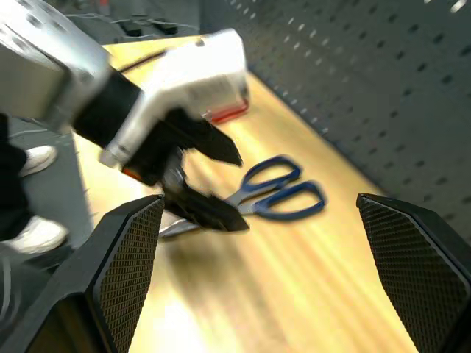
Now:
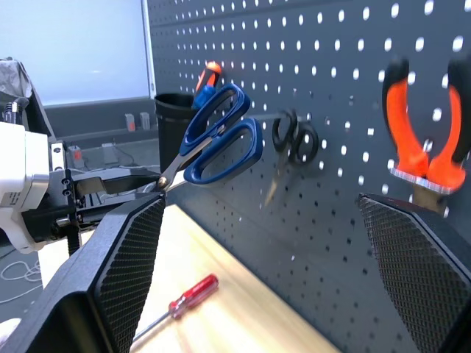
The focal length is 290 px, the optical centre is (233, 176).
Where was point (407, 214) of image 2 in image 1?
on the gripper
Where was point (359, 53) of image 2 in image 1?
out of view
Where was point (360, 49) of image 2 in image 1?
out of view
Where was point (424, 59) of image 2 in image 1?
out of view
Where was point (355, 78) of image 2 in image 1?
out of view
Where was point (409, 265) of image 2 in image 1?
on the gripper
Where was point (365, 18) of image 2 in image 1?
out of view
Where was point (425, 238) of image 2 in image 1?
on the gripper
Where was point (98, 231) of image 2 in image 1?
on the gripper
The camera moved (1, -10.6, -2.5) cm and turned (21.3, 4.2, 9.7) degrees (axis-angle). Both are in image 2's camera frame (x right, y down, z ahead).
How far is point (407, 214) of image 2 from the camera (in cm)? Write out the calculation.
In image 1: it moves with the camera, so can't triangulate
Depth by eye ≈ 7.9 cm
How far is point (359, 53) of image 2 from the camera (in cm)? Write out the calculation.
In image 1: out of view, so can't triangulate
Depth by eye ≈ 24.4 cm
